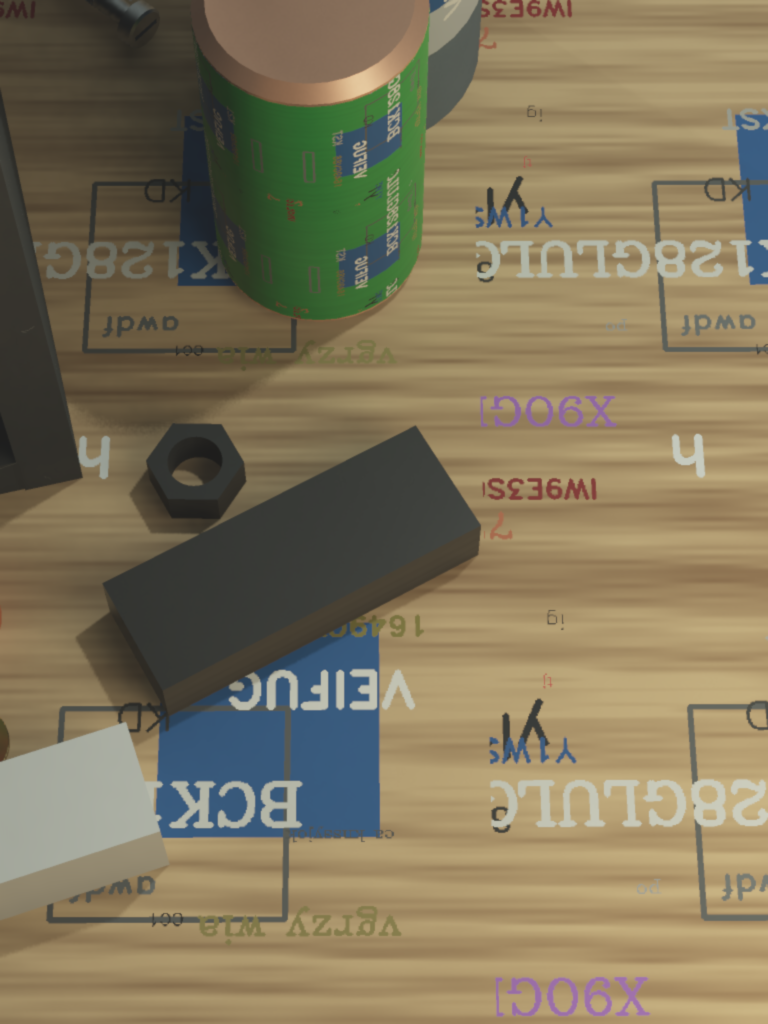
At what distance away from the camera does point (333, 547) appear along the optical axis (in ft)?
2.14

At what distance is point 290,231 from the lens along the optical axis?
661mm

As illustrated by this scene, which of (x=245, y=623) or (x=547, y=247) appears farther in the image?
(x=547, y=247)

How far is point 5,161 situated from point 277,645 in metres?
0.16

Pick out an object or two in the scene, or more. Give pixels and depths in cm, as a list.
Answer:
- can [315, 147]: 62.1 cm

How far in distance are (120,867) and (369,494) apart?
0.13 metres

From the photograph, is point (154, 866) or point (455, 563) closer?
point (154, 866)

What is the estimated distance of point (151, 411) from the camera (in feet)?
2.29

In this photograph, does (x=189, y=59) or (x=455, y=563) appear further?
(x=189, y=59)

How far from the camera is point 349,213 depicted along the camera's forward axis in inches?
25.75

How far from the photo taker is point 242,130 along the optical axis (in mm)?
624

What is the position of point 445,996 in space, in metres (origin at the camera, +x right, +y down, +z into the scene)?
(0.017, 0.134, 0.617)

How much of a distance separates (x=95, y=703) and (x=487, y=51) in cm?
26.4

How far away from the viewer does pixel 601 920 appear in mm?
627

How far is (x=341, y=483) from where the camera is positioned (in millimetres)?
663

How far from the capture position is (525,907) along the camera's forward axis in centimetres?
62.8

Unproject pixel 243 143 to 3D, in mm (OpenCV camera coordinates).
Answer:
(-40, -104, 630)

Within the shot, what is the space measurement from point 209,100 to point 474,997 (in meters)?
0.26
